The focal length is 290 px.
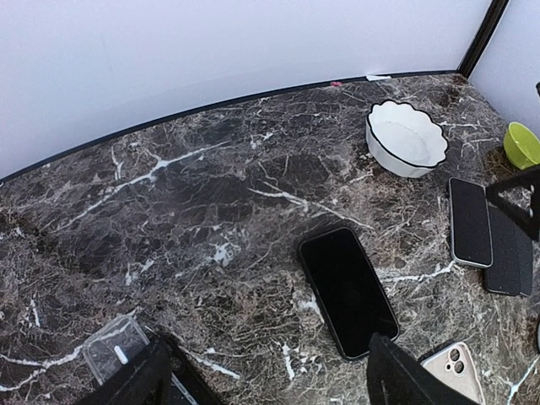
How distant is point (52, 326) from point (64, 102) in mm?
319

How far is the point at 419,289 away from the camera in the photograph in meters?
0.313

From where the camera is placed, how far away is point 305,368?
0.882ft

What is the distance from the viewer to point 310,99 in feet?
1.563

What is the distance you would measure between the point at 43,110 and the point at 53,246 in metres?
0.211

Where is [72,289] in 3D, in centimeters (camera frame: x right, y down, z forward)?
(-23.6, 10.7, 29.6)

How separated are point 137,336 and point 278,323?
156 millimetres

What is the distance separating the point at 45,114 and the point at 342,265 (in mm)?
482

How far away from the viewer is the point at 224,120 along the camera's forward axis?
44.0 cm

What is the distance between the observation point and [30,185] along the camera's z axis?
0.369m

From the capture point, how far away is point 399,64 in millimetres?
551

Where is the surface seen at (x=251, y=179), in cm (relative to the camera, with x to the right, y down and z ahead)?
(-1.5, -3.3, 38.5)

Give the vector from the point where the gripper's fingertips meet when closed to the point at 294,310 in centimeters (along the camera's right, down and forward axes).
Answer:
(3.1, 6.2, 20.9)

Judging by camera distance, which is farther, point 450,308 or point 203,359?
point 450,308

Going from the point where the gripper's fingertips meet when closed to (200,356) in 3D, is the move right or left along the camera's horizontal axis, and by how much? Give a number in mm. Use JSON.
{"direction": "left", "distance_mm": 68}

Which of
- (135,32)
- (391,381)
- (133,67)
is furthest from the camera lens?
(133,67)

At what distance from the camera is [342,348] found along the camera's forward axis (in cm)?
27.1

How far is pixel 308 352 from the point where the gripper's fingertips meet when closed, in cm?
21.7

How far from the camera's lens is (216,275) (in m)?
0.318

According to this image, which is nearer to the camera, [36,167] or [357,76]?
[36,167]

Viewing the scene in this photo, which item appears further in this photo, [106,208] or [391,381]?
[106,208]

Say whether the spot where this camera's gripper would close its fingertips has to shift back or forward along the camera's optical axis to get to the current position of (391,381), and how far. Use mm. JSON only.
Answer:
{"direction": "back", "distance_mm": 22}

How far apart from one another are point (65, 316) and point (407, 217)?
463mm

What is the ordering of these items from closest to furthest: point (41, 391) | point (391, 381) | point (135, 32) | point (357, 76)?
point (391, 381)
point (41, 391)
point (135, 32)
point (357, 76)

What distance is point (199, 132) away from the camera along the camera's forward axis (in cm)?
42.6

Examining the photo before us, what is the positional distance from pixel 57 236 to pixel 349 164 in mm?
428

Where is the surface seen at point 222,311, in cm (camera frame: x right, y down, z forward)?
(-4.4, 11.7, 29.7)
